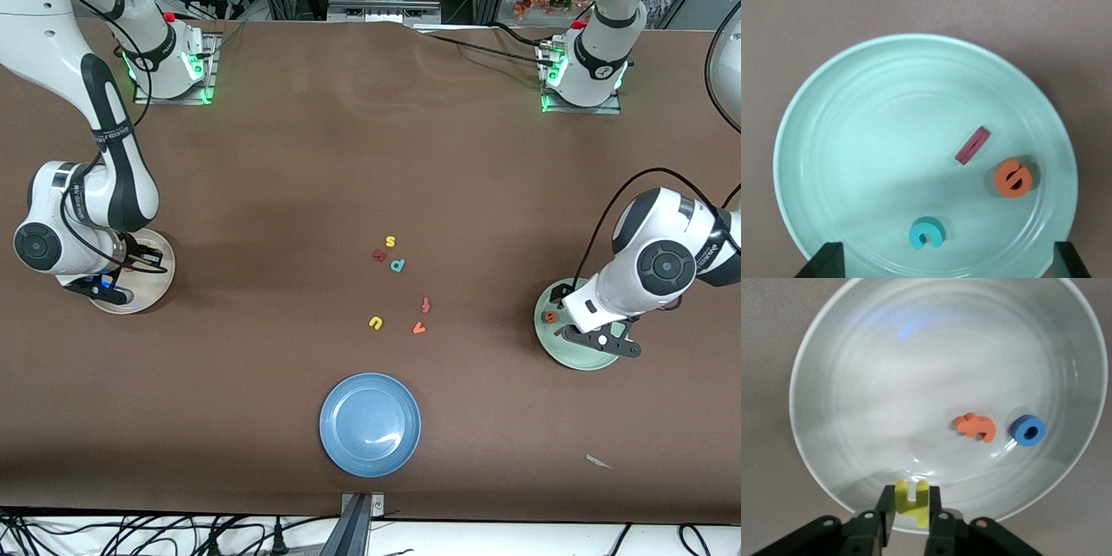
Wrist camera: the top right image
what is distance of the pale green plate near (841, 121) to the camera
238 mm
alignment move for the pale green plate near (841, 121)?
Left: 78 mm and up: 51 mm
